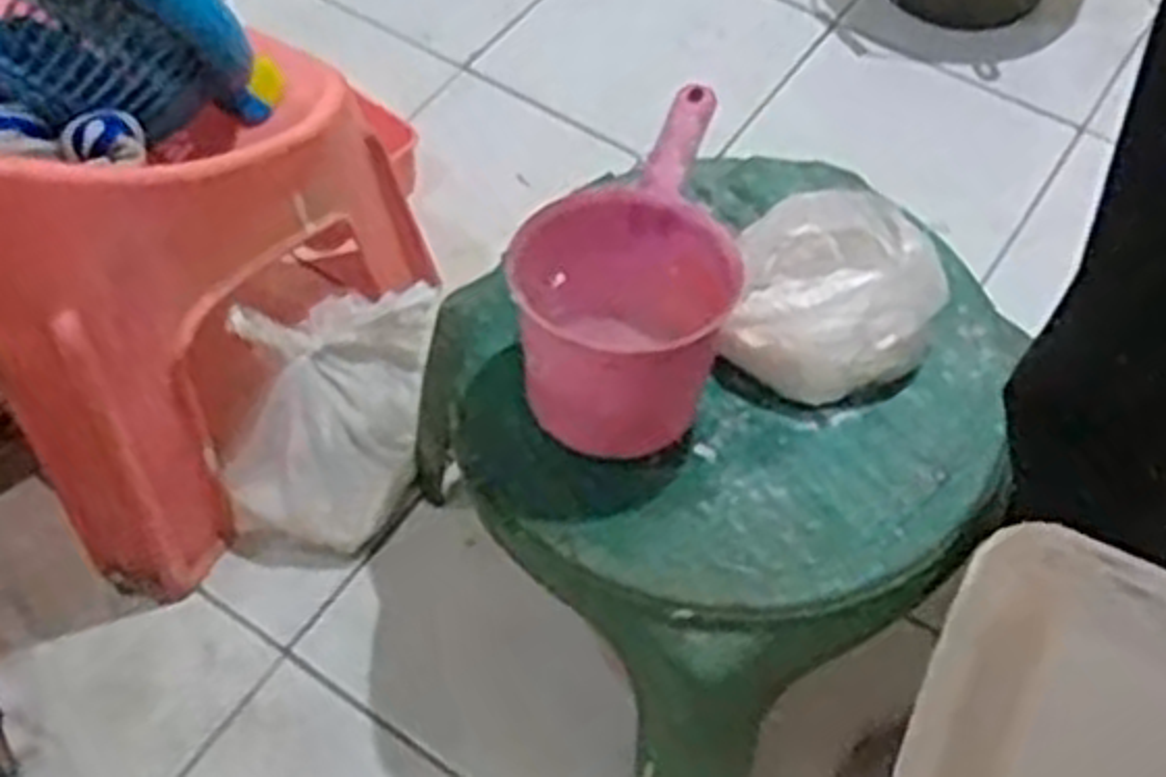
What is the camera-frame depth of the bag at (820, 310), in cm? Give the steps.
Edges: (738, 300), (948, 300)
True span across the line of sight ≈ 14.5 cm
Apparent span = 948 - 738 = 210 px
Focal length ≈ 1320 px
Depth = focal length · true span / apparent span = 1320 · 14.5 / 210 = 91.1 cm
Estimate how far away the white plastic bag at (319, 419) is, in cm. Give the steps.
Edges: (345, 295), (345, 555)
True span across the line of sight ≈ 21.8 cm
Apparent span = 555 - 295 = 260 px
Depth = focal length · true span / apparent span = 1320 · 21.8 / 260 = 110.7 cm
